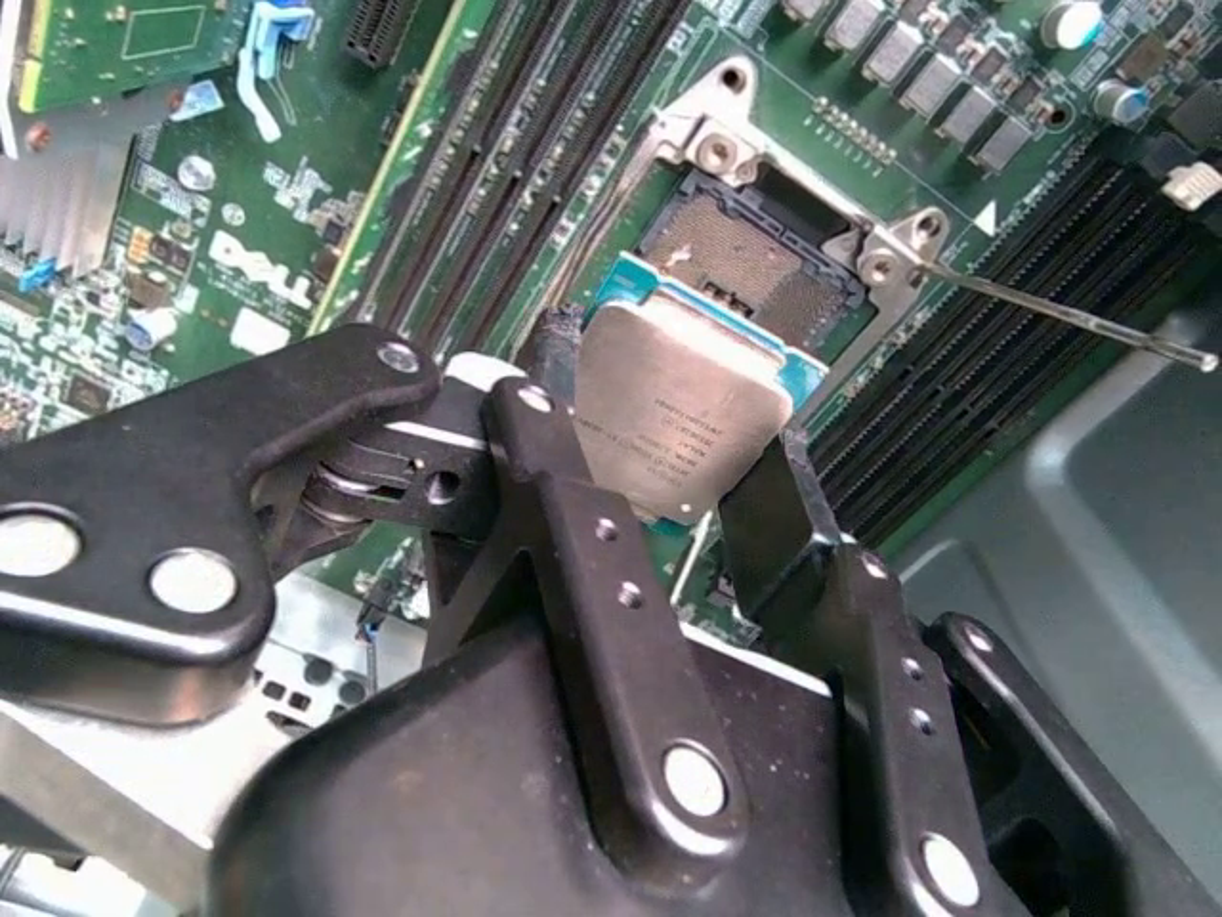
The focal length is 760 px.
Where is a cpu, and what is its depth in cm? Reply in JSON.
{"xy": [688, 409], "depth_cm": 14.5}
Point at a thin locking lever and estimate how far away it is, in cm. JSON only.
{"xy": [1051, 308], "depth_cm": 13.5}
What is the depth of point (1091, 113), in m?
0.16
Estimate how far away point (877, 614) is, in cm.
10.3
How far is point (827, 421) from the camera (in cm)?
20.1
